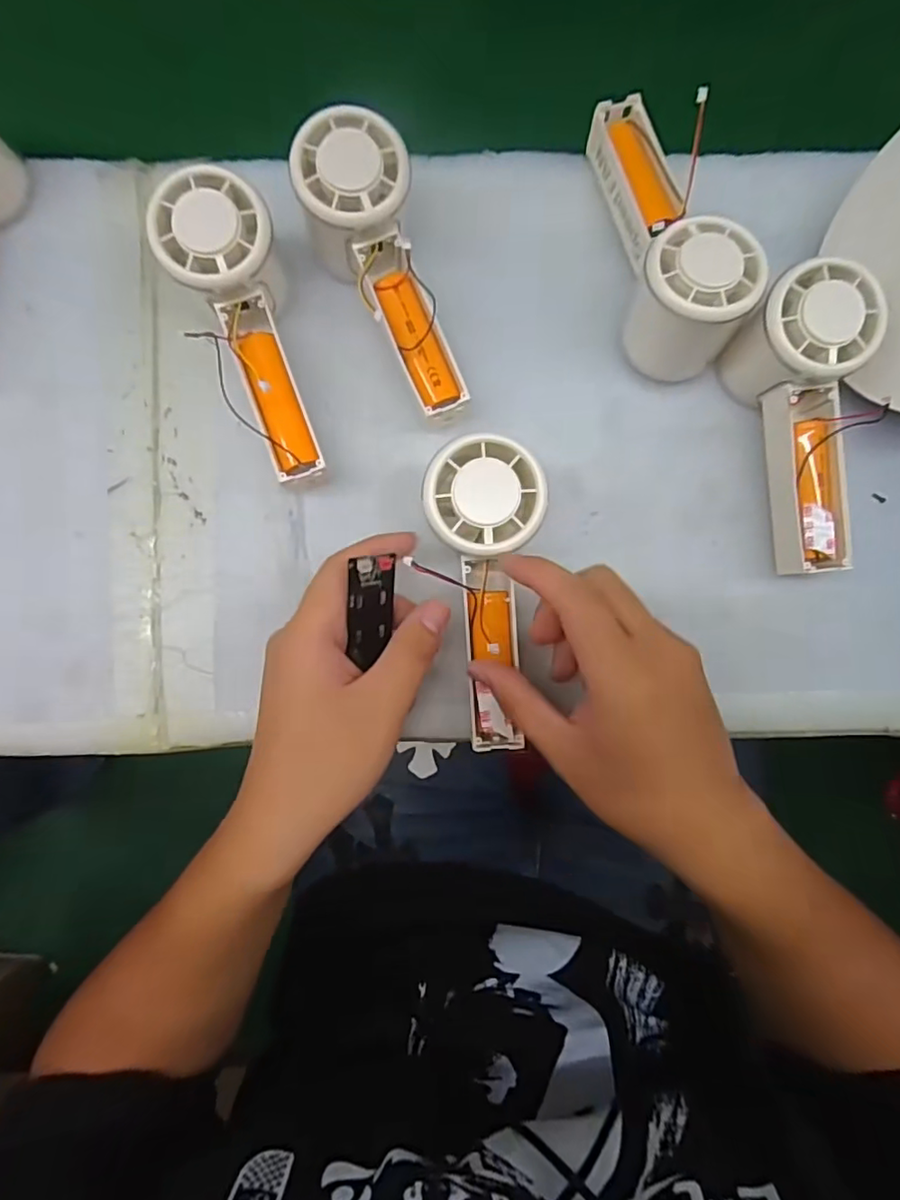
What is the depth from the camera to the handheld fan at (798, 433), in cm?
30.4
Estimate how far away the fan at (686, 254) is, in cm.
30.6
